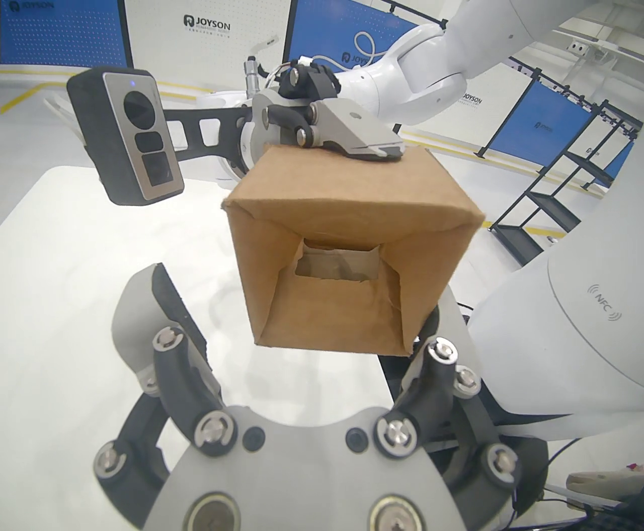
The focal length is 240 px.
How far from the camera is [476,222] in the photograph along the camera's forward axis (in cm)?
6.6

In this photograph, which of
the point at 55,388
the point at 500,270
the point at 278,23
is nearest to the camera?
the point at 55,388

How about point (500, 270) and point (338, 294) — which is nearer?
point (338, 294)

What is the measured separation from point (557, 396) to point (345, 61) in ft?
9.911

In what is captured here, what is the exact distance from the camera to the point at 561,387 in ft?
0.823

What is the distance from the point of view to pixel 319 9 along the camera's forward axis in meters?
1.975

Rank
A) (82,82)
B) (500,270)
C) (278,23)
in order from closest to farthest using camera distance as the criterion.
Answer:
1. (82,82)
2. (500,270)
3. (278,23)

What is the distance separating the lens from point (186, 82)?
2.304m

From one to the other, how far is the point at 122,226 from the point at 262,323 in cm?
43.1

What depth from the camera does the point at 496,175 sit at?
9.425 ft

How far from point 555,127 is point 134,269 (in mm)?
4975

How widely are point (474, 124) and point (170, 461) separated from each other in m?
4.118

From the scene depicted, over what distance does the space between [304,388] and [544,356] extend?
0.968ft

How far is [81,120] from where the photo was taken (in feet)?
0.360

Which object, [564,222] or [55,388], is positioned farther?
[564,222]

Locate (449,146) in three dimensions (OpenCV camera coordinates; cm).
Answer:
(189.3, -165.5, 312.1)

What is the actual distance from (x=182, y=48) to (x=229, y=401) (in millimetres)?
3017

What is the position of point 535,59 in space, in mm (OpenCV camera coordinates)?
(2996, -2774, 2773)

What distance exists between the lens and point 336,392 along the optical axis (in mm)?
329

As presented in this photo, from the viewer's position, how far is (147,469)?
63 millimetres

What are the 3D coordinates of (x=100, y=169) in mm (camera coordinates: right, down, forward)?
(-111, -54, 123)

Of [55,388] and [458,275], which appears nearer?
[55,388]

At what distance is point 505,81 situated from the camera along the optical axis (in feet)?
8.454
